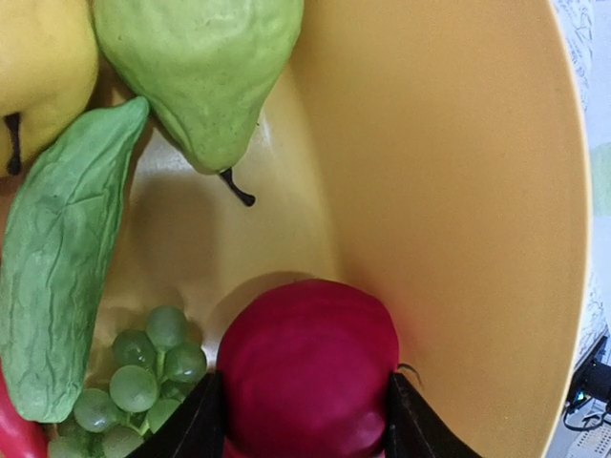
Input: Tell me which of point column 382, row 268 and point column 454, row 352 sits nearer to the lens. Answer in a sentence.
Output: The closer one is point column 454, row 352.
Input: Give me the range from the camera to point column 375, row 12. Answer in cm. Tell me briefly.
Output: 7.8 cm, roughly.
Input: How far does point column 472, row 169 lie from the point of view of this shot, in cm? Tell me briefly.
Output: Roughly 7.0 cm from the viewpoint.
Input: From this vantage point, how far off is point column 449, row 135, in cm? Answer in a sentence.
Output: It's 7.3 cm away.
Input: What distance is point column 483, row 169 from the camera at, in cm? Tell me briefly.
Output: Depth: 6.7 cm.
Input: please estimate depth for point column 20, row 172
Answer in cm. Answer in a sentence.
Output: That's 7.6 cm.
